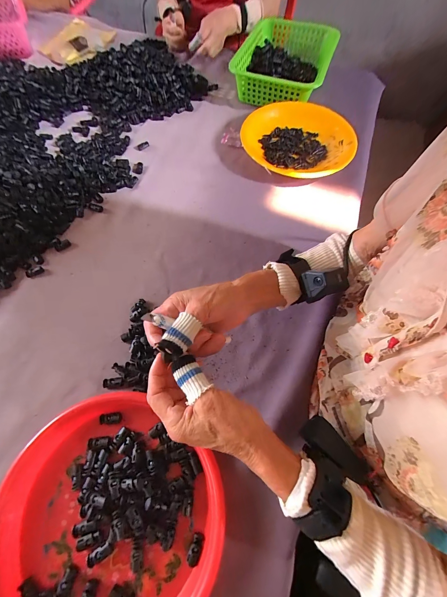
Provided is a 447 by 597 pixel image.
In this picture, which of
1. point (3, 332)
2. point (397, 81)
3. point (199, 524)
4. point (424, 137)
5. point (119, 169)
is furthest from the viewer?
point (424, 137)

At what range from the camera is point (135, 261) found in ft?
1.499

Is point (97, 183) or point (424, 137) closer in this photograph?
point (97, 183)

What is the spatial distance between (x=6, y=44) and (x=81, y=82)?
0.794 feet

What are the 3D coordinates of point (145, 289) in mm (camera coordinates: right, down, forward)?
(-134, -15, 431)

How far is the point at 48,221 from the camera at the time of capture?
1.523 ft

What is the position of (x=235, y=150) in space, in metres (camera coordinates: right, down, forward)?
(0.027, -0.342, 0.581)

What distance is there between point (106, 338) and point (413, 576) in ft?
1.378

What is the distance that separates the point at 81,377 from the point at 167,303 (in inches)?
8.09

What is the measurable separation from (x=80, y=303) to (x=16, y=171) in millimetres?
284

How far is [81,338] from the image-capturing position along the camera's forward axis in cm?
39.6

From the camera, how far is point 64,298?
42.0cm

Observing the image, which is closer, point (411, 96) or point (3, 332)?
point (3, 332)

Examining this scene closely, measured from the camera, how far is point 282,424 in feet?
1.087

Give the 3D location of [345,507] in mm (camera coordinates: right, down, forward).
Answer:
(108, 184, 220)

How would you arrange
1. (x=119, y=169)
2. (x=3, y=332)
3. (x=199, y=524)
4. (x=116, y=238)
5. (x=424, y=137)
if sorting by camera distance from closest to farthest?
1. (x=199, y=524)
2. (x=3, y=332)
3. (x=116, y=238)
4. (x=119, y=169)
5. (x=424, y=137)

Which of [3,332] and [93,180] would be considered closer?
[3,332]

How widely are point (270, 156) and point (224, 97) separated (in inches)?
10.90

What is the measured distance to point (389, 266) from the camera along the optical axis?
0.263 metres

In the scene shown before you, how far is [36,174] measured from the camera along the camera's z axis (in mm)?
473

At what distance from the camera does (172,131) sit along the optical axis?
61.1cm

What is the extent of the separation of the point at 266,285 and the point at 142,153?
47.1cm

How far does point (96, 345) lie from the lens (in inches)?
15.47
